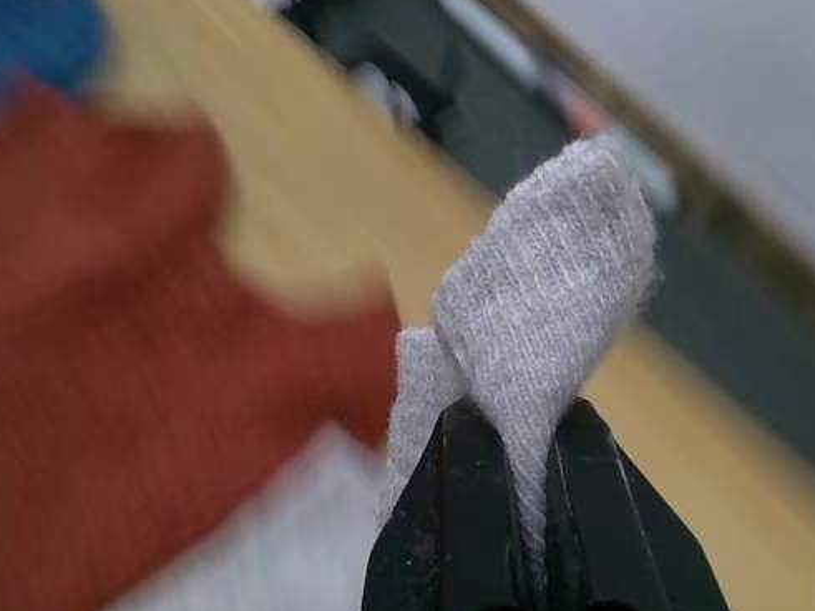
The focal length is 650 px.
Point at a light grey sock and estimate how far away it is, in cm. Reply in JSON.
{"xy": [543, 289], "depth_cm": 7.7}
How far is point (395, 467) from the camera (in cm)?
10.5
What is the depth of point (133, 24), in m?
0.250
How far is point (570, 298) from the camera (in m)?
0.077
